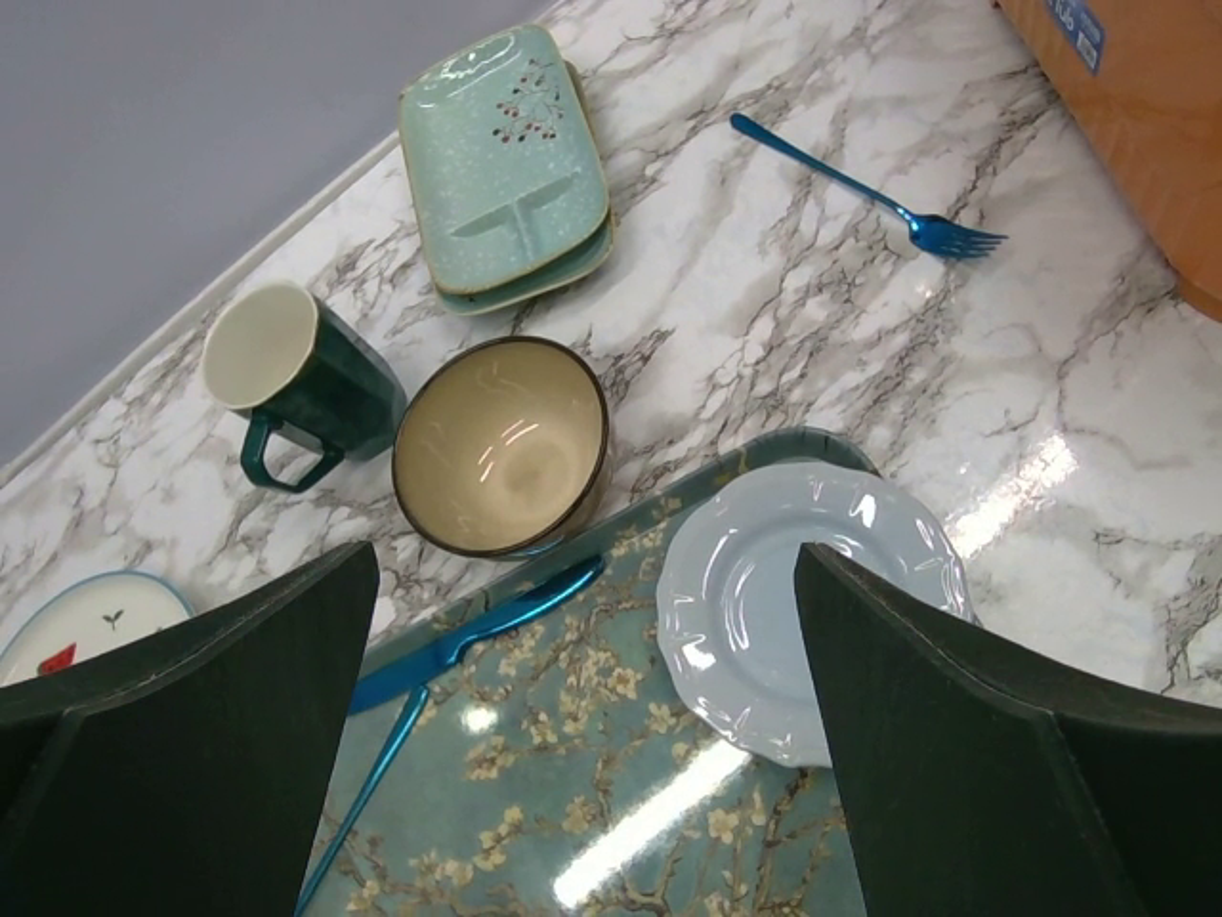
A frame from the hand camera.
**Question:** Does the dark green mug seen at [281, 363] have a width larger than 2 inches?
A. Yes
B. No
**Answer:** A. Yes

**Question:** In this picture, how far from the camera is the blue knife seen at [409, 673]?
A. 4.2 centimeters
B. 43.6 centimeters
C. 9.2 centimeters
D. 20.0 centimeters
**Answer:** B. 43.6 centimeters

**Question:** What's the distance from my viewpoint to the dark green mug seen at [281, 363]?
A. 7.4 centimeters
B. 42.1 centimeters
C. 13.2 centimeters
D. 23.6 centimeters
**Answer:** B. 42.1 centimeters

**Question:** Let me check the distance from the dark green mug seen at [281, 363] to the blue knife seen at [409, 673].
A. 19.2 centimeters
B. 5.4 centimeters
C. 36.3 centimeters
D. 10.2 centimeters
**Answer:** A. 19.2 centimeters

